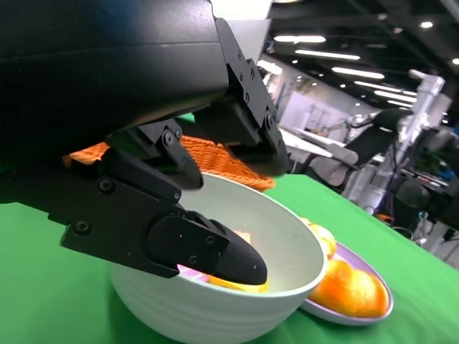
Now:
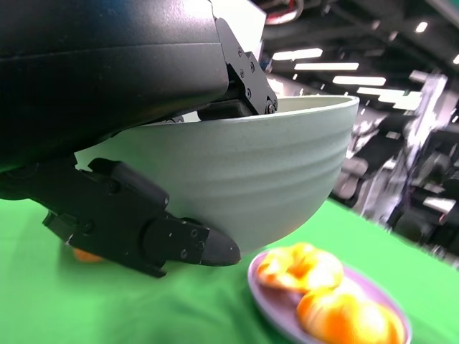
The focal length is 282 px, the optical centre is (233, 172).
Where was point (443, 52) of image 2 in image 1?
[444, 53]
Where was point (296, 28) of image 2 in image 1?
[302, 11]
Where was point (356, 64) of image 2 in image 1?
[358, 56]
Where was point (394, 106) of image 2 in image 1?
[389, 101]
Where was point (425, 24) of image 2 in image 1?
[431, 21]
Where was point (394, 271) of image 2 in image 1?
[379, 251]
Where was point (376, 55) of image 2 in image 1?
[378, 47]
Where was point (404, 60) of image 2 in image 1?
[404, 57]
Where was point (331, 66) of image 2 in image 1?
[332, 55]
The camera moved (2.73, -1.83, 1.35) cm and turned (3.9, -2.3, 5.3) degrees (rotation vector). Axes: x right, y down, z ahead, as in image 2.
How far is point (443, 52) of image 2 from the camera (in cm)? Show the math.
Match in image 1: (444, 53)
Lens distortion: small
Without the rotation = (444, 53) rotated by (-3.9, 2.3, -5.3) degrees = (445, 52)
Parallax in x = 445 - 443 = 2 px, too small to triangulate
Depth ≈ 483.8 cm
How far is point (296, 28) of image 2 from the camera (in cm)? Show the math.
Match in image 1: (302, 11)
Lens distortion: small
Without the rotation = (302, 11) rotated by (-3.9, 2.3, -5.3) degrees = (297, 28)
Parallax in x = 297 - 296 = 1 px, too small to triangulate
Depth ≈ 528.0 cm
